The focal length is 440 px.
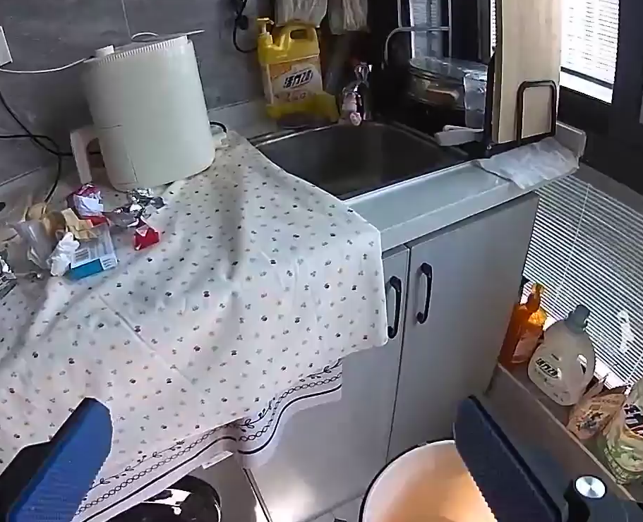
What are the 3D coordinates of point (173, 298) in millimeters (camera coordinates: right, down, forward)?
(-167, 43, 471)

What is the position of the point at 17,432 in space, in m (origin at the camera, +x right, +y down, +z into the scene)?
(-0.367, 0.210, 0.403)

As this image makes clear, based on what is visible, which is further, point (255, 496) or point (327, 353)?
point (255, 496)

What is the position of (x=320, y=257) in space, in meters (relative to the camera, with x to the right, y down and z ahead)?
(-0.001, -0.005, 0.528)

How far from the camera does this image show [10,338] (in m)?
0.429

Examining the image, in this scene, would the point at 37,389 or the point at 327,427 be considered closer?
the point at 37,389

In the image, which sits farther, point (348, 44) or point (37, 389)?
point (348, 44)

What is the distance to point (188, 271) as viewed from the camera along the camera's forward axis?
51.5 centimetres

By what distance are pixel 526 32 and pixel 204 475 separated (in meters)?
0.944

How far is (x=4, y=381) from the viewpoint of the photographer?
1.252 ft

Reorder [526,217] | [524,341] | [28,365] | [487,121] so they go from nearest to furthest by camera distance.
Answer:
[28,365]
[487,121]
[526,217]
[524,341]

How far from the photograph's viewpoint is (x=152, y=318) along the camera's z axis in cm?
45.3

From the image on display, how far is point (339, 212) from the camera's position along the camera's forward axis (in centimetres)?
58.7

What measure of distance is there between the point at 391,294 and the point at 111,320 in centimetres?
40.0

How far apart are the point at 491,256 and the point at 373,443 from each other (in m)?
0.490

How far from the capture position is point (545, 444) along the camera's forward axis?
92.0 cm

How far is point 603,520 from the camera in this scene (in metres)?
0.057

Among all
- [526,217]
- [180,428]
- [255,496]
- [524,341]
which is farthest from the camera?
[524,341]

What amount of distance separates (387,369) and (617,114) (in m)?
0.651

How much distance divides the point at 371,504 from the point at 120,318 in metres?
0.390

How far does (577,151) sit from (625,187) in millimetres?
120

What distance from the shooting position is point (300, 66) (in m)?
0.909

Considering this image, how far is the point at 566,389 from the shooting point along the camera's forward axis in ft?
2.854
